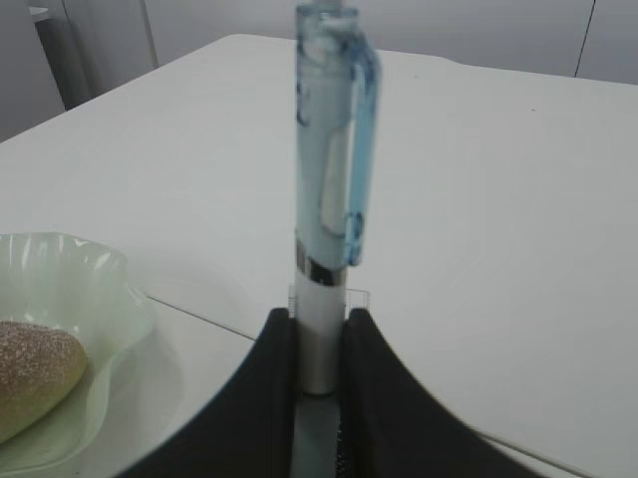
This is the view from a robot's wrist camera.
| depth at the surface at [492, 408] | 27.9 cm. |
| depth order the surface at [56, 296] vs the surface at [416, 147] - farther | The surface at [416, 147]. |
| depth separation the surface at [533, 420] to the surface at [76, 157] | 28.3 cm. |
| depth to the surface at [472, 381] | 29.3 cm. |
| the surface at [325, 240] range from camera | 10.0 cm. |
